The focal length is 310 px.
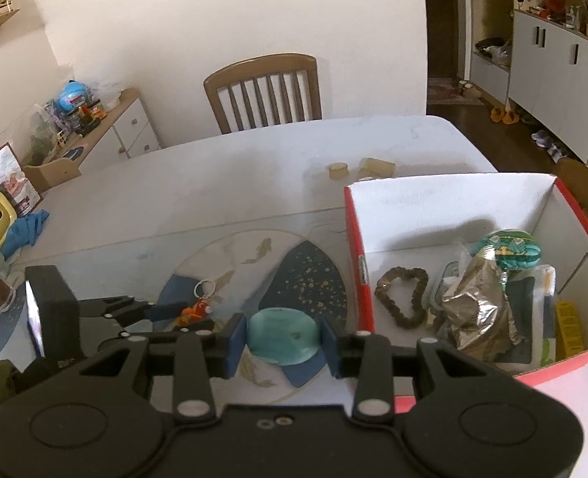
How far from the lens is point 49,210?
25.04 inches

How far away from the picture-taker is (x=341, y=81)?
1.204 meters

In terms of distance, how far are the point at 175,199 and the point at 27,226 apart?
17.69 inches

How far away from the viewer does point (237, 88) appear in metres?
1.160

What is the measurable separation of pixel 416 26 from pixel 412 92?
33.4 cm

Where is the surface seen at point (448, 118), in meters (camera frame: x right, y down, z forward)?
(1.235, -0.964, 2.082)

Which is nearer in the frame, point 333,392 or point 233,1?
point 333,392

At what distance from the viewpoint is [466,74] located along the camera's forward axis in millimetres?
2350

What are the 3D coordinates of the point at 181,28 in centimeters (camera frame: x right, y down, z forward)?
(-44.9, -86.1, 96.6)

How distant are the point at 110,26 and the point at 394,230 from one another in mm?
1369

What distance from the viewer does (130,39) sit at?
0.952m

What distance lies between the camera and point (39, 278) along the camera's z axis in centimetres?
17.4

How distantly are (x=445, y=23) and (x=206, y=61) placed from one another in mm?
2474

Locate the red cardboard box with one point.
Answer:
(358, 265)

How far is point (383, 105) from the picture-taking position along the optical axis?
1295 millimetres

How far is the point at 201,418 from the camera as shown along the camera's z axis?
0.052m

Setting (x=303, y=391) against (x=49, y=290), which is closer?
(x=49, y=290)

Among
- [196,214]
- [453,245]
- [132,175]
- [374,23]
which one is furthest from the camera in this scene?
[374,23]
